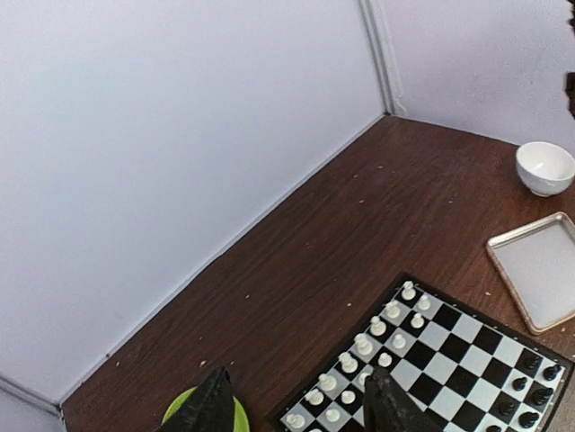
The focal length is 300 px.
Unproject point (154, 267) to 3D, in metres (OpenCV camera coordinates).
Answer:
(-0.281, 0.085, 0.553)

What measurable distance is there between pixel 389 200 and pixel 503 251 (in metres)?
0.236

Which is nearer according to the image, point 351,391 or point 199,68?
point 351,391

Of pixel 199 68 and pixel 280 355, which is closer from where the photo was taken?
pixel 280 355

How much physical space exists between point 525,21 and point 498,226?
1.414 ft

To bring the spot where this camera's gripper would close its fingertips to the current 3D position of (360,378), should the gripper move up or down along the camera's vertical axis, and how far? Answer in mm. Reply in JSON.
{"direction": "down", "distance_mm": 132}

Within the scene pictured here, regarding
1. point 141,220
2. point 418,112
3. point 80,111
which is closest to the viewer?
point 80,111

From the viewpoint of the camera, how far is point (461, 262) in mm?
413

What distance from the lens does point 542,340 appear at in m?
0.282

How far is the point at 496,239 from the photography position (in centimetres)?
40.4

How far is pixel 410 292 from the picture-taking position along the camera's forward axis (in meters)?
0.389

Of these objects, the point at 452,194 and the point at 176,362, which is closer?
the point at 176,362

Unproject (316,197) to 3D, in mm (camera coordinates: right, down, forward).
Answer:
(45, -58, 639)

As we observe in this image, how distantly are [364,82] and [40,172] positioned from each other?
772 millimetres

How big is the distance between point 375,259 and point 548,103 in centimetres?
53.1

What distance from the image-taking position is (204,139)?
1.759ft

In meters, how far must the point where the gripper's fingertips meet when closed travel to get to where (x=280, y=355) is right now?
0.347

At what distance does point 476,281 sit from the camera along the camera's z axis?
0.381 meters

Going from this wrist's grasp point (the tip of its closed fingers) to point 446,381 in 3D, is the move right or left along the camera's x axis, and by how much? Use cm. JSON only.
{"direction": "right", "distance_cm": 17.6}

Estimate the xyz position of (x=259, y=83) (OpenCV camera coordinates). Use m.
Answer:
(-0.074, -0.286, 0.565)

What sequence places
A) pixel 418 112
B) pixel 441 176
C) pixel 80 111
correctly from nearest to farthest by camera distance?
pixel 80 111 < pixel 441 176 < pixel 418 112

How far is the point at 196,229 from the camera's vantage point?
1.938ft

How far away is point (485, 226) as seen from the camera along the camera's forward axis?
1.434 feet

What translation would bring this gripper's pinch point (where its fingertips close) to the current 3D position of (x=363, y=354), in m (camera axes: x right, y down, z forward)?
(0.085, 0.110, 0.260)

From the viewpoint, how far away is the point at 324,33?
2.019 ft

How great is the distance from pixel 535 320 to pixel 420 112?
0.654 meters

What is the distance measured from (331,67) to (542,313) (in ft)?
2.181
